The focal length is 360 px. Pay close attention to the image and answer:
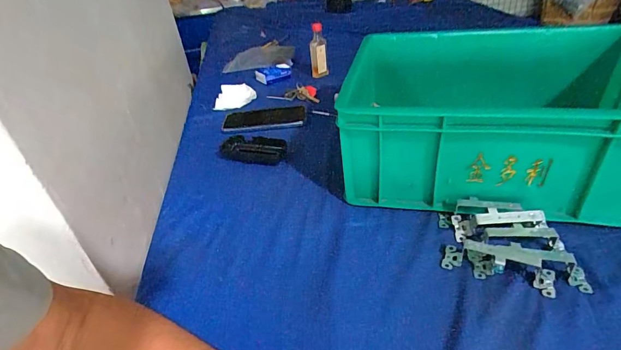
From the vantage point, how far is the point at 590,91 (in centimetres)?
58.9

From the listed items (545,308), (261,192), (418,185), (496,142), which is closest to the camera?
(545,308)

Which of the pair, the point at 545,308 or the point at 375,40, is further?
the point at 375,40

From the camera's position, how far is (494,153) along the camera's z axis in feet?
1.297

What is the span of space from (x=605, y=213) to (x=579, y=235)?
4.1 cm

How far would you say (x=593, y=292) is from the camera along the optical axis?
350 millimetres

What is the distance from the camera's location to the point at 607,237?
0.397 metres

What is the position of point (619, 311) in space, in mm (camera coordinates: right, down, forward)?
(284, 125, 333)

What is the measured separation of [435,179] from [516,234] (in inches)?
4.12

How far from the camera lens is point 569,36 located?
1.752 feet

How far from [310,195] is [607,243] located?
0.348 meters

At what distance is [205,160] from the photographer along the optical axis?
61.1cm

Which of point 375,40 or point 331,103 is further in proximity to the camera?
point 331,103

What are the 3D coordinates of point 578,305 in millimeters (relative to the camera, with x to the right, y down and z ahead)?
(254, 124, 342)

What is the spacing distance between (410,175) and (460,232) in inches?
3.50

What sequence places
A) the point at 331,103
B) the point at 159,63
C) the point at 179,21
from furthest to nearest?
the point at 179,21 → the point at 159,63 → the point at 331,103

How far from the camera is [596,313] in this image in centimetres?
33.4

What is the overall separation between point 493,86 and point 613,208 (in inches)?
10.82

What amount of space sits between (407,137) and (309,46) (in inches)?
20.26

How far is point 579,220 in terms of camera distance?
1.367 feet

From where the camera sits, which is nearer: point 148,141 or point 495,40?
point 495,40

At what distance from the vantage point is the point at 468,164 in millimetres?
414

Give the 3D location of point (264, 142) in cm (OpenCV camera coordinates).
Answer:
(-7.7, -5.5, 60.8)
